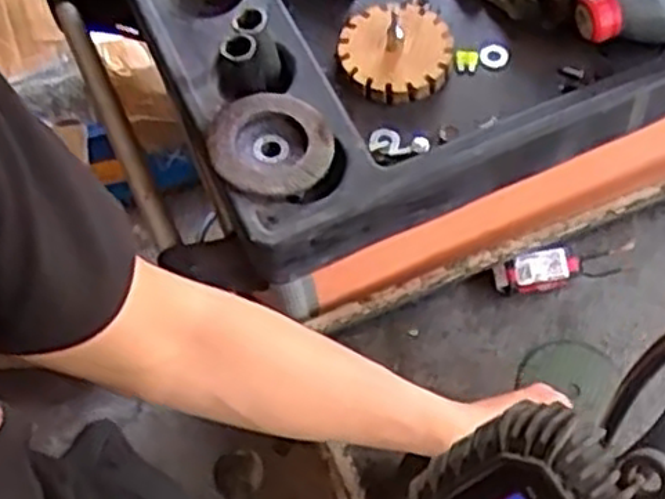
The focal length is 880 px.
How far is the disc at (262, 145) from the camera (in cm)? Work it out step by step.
Edge pixels: (206, 145), (335, 145)
True span ≈ 9.8 cm
Span in the image = 335 − 206 = 129 px
Distance from the camera = focal length × true span ÷ span in the image = 880 × 9.8 ÷ 129 = 66.9 cm
